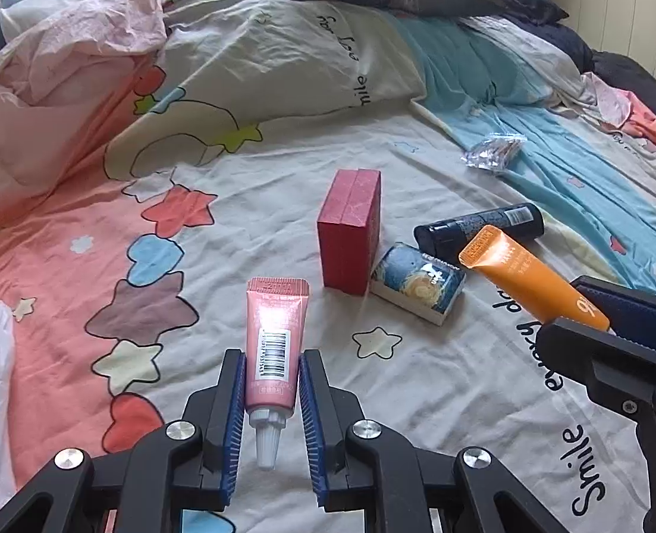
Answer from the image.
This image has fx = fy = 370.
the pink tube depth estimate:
119 mm
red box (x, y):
(350, 236)
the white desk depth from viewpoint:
No white desk visible
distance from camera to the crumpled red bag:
Not in view
